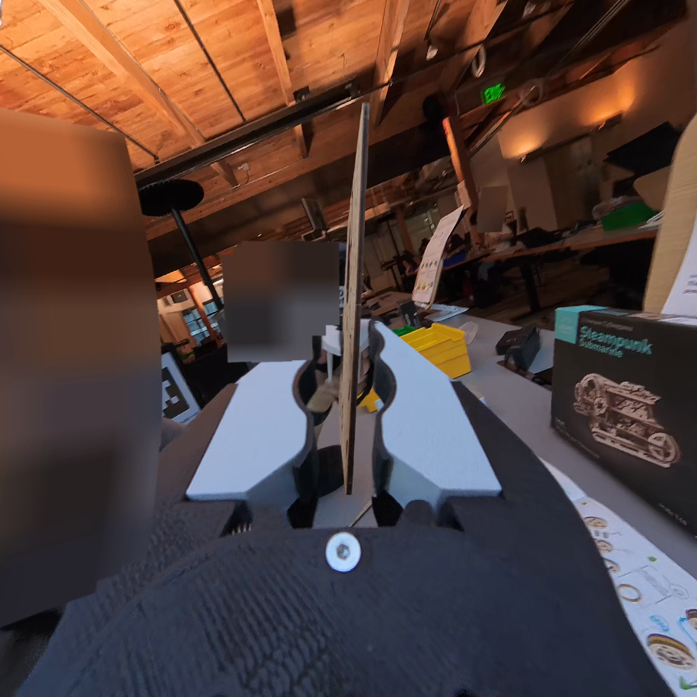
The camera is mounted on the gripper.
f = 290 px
Query: depth from camera for the spot at pixel (322,81)
Result: 12.0 feet
Query: How far off is the spot at pixel (615,236) from whoever took this picture?
Result: 5.4 feet
Query: Quick one: the spot at pixel (191,401) or the spot at pixel (584,568), which is farther out from the camera?
Result: The spot at pixel (191,401)
Query: camera to the spot at pixel (428,254) distance pls
Result: 4.8 feet
